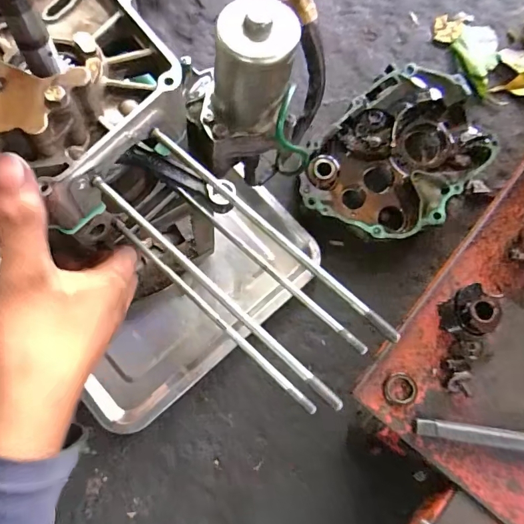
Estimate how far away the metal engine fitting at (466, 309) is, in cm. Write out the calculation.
Edges: (438, 311), (502, 311)
Real size ≈ 5.3 cm
Apparent size = 502 - 438 = 64 px
Focal length ≈ 410 px
Depth = focal length · real size / apparent size = 410 · 5.3 / 64 = 34.0 cm
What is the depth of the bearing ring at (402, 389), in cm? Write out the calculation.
Edges: (382, 390), (417, 390)
Real size ≈ 3.0 cm
Apparent size = 417 - 382 = 35 px
Depth = focal length · real size / apparent size = 410 · 3.0 / 35 = 35.1 cm
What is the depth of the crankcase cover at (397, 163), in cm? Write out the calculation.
Edges: (459, 77), (342, 224)
Real size ≈ 24.4 cm
Apparent size = √((459 - 342)² + (224 - 77)²) = 188 px
Depth = focal length · real size / apparent size = 410 · 24.4 / 188 = 53.2 cm
